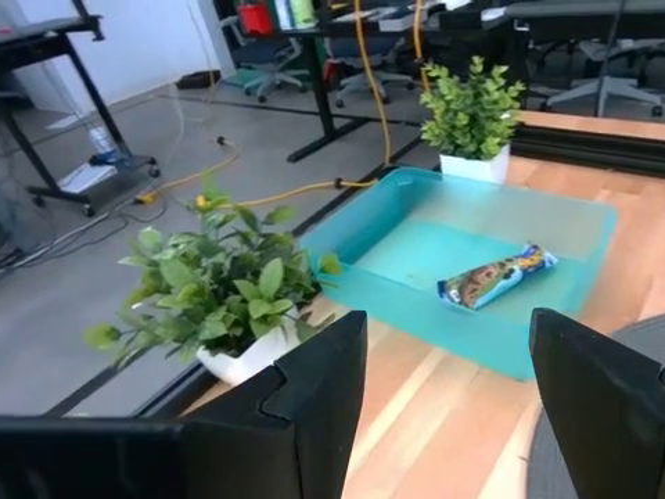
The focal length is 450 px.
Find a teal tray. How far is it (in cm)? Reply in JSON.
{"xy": [432, 223], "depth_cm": 55.9}
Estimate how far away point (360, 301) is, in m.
0.435
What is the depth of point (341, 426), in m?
0.083
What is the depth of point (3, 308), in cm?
206.4
